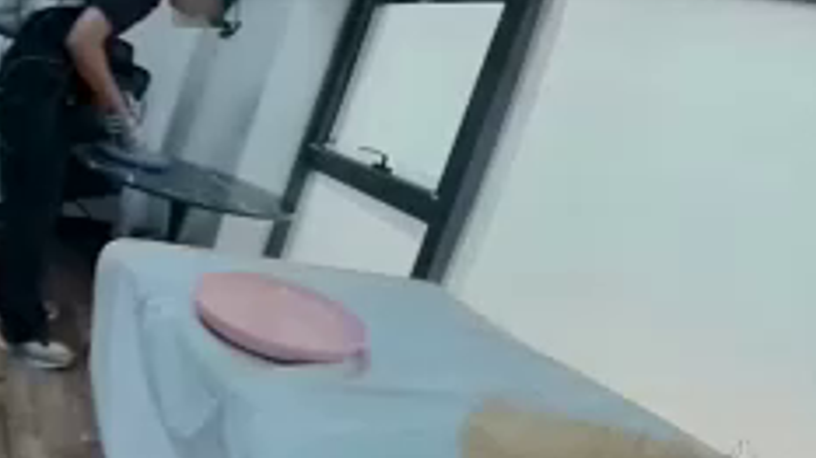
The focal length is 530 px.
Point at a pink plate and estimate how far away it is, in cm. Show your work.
Pixel: (316, 330)
Endpoints: (198, 294), (364, 349)
Apparent size = √((364 − 198)² + (349 − 294)²) = 175 px
Real size ≈ 23.4 cm
Depth = focal length × real size ÷ apparent size = 530 × 23.4 ÷ 175 = 70.9 cm
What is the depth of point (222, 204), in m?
1.53
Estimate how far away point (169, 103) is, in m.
2.53
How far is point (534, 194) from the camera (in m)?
1.52
